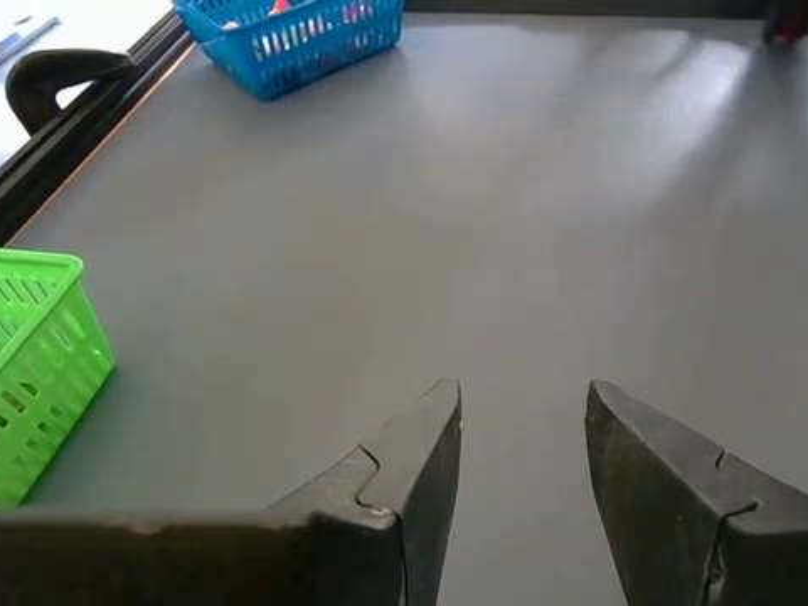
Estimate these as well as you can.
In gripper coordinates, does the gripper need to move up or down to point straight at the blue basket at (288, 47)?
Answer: Up.
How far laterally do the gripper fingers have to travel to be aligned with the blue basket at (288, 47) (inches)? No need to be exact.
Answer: 6 inches left.
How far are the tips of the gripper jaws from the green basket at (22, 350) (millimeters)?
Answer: Approximately 189 millimeters.
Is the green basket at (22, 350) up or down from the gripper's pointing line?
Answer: Down.
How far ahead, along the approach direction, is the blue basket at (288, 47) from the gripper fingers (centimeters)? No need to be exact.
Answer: Approximately 32 centimeters.
